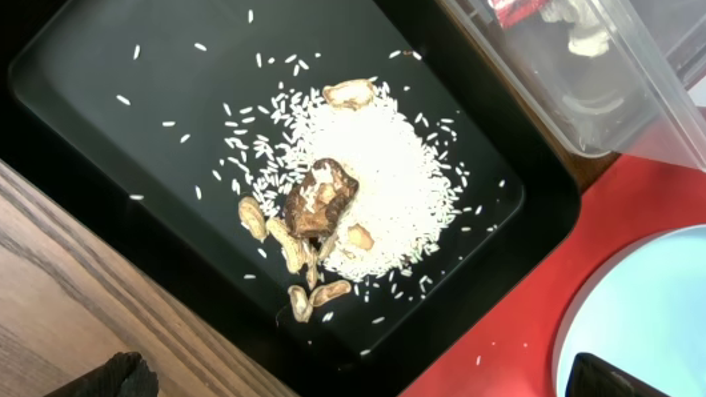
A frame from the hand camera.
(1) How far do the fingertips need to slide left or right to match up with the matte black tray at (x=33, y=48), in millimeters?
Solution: Left 159mm.
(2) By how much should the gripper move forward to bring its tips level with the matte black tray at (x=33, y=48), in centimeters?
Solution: 15.3cm.
